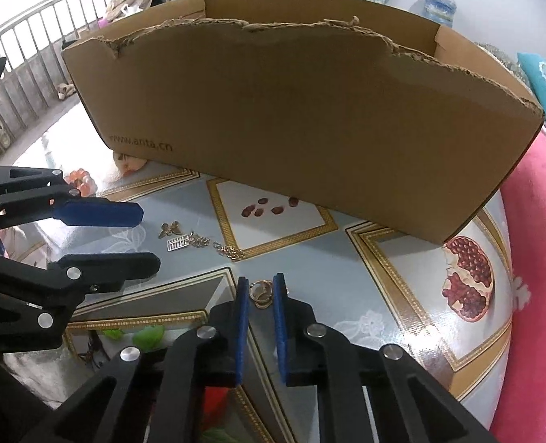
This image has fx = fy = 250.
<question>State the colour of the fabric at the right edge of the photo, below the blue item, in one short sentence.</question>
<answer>The fabric is bright pink.</answer>
<question>I'm checking: the point @ (178, 244) further than 9 centimetres from the camera?</question>
<answer>yes</answer>
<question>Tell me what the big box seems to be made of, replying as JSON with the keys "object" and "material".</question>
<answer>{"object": "box", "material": "cardboard"}</answer>
<question>How far does point (62, 122) lie from the point of view of this shot (centimeters)? Say it as you would aloud.</question>
<answer>twenty-five centimetres</answer>
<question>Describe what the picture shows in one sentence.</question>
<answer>Black gripper jaws reach over a table surface patterned with pomegranates and gold-coloured frames, where a small chain lies near a large open box.</answer>
